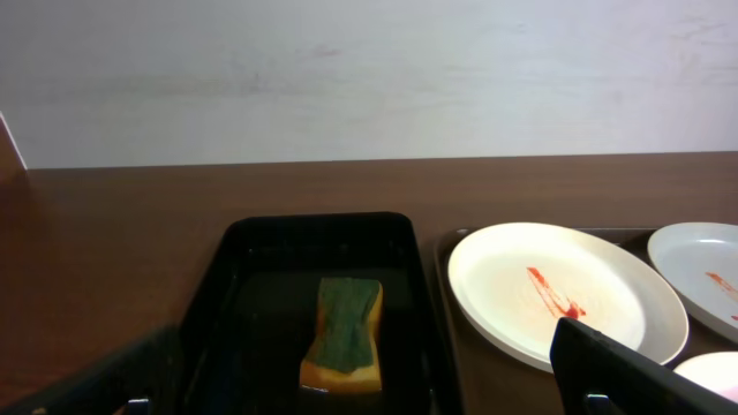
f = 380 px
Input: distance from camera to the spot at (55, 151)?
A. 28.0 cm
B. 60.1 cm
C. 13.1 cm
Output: B.
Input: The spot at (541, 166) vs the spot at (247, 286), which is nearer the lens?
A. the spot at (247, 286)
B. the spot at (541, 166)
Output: A.
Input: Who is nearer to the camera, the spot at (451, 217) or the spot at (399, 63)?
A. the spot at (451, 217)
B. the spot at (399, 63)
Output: A.
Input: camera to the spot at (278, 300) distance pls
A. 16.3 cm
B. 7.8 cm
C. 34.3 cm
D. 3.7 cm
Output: C.
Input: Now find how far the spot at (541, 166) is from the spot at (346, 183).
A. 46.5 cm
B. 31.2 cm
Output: B.
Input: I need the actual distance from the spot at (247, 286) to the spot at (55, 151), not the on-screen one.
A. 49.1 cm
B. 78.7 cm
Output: A.
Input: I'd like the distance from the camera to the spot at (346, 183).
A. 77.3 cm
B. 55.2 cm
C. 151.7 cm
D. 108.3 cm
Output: B.
